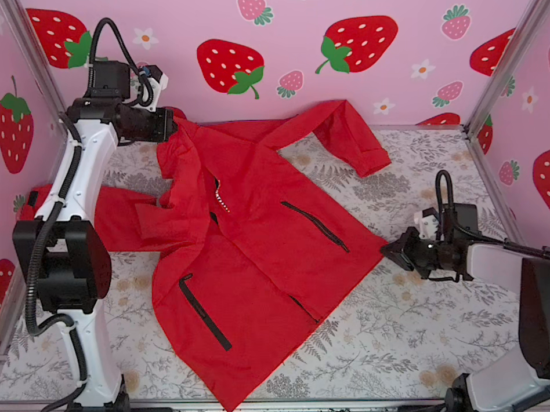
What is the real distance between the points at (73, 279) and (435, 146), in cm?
101.2
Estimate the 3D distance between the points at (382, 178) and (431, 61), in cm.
32.9
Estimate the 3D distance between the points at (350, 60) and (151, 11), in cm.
51.2
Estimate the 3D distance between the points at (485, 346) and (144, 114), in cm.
81.2
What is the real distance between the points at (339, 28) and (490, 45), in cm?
39.4
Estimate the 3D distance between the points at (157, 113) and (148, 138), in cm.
5.0
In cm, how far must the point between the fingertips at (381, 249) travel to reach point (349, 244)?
7.2
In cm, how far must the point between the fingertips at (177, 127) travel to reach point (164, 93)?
9.5
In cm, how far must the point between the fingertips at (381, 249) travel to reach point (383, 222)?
9.7
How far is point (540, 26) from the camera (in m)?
0.987
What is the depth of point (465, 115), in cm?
125.4
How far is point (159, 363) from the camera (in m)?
0.828
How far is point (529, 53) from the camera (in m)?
1.039
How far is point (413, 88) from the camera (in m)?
1.167
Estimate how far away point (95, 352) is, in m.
0.597
